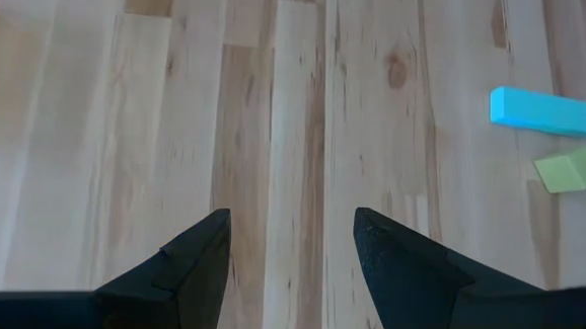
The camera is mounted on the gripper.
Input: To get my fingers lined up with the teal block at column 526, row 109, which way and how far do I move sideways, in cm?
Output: right by 21.6
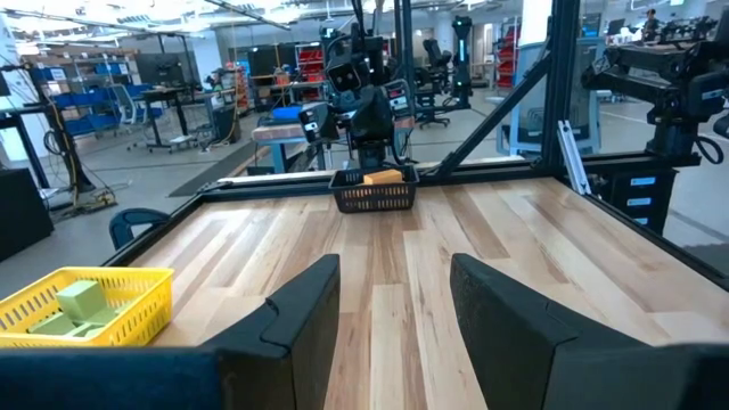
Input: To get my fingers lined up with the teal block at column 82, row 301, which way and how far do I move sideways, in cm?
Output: left by 31.4
